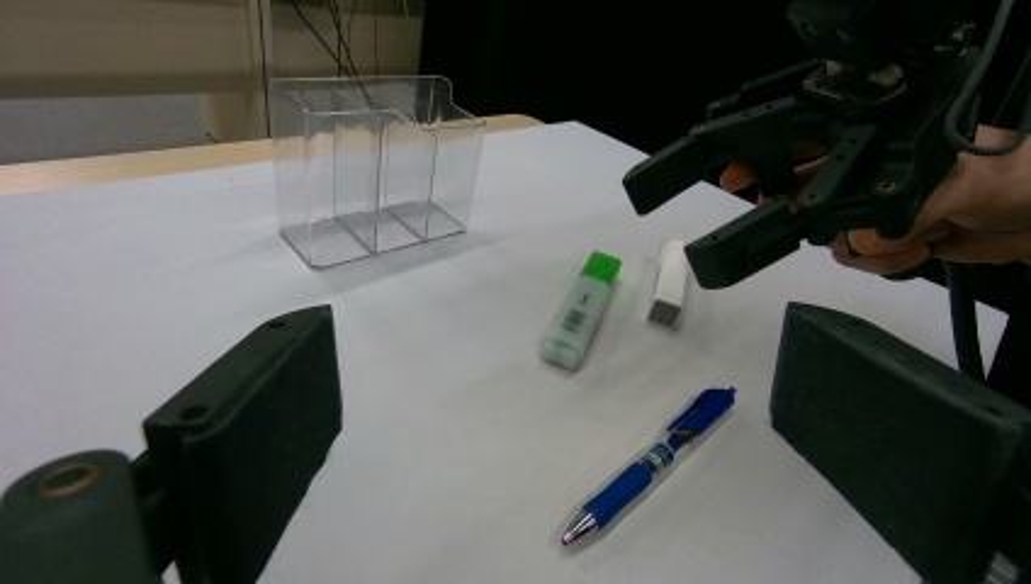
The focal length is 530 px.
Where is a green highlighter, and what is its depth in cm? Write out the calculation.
Pixel: (575, 322)
Endpoints: (564, 301), (600, 317)
Apparent size = √((600 - 564)² + (317 - 301)²) = 39 px
Actual size ≈ 2.4 cm
Distance = focal length · actual size / apparent size = 530 · 2.4 / 39 = 32.6 cm
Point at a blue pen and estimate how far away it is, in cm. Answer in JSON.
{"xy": [713, 400], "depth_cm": 28.7}
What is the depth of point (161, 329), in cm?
26.6
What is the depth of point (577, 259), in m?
0.411
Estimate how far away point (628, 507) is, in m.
0.234
